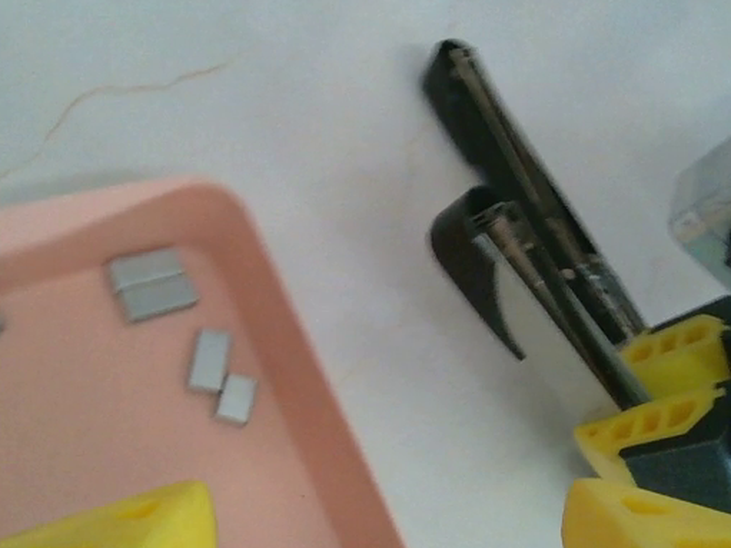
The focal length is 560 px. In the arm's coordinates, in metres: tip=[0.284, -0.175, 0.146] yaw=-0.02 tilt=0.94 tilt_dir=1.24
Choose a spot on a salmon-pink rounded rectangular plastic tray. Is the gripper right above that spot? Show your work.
Salmon-pink rounded rectangular plastic tray: at (69, 414)
Going straight down, the gripper lands at: (250, 536)
Error right in the image ≈ -0.067 m
Error up in the image ≈ 0.039 m
Image right, in the arm's axes = (cos(yaw), sin(yaw)) = (cos(-0.02), sin(-0.02)) = (1.000, -0.020)
Image up, in the arm's axes = (-sin(yaw), cos(yaw)) = (0.020, 1.000)
Move = error right * image right + error up * image up = -0.067 * (1.000, -0.020) + 0.039 * (0.020, 1.000) = (-0.066, 0.040) m
New position = tip + move = (0.284, -0.175) + (-0.066, 0.040) = (0.218, -0.135) m
Length of the move = sqrt((-0.066)^2 + 0.040^2) = 0.077 m
Lined up (within 0.02 m)? 0.077 >= 0.02, so no
